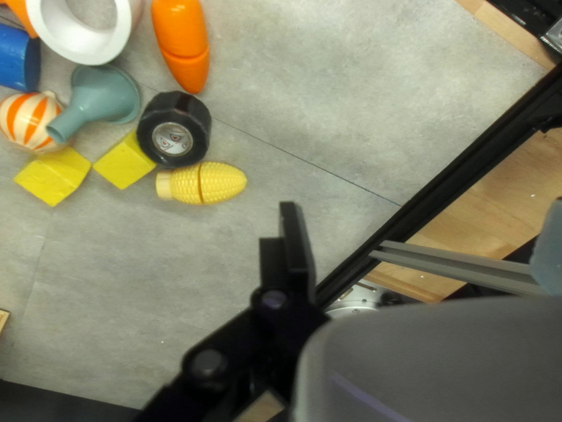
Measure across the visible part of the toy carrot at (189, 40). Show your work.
True span ≈ 3.3 cm
Opposite edges: (159, 47), (207, 37)
Span in the image = sqrt((207 - 159)^2 + (47 - 37)^2) = 49 px
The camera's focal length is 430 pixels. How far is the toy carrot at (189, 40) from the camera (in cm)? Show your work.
Depth = focal length * true span / span in the image = 430 * 3.3 / 49 = 29.0 cm
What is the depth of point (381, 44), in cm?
30.9
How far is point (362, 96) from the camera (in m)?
0.338
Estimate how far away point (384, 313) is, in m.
0.081
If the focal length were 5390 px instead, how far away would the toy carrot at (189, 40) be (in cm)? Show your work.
Depth = focal length * true span / span in the image = 5390 * 3.3 / 49 = 363.0 cm
